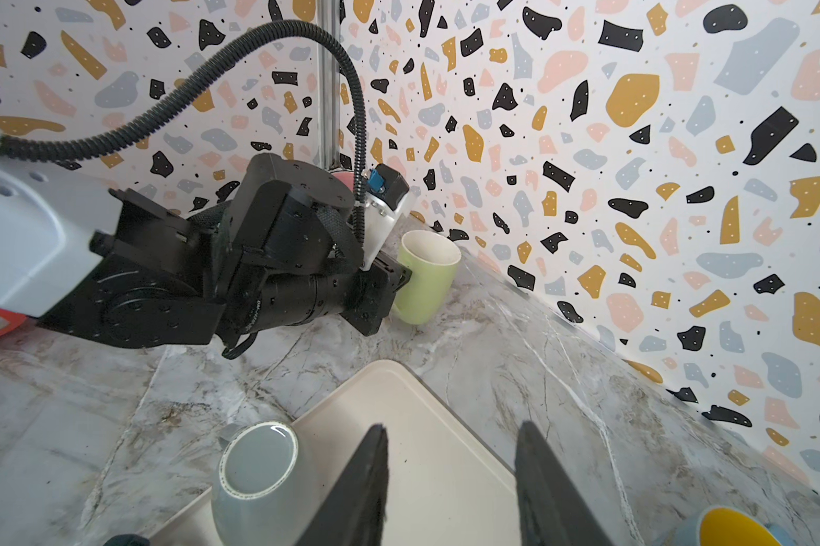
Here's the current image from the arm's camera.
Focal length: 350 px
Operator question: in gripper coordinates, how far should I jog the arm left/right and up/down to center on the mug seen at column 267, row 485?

left: 13.5 centimeters, down: 17.2 centimeters

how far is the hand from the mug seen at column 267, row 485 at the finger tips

23.7 centimeters

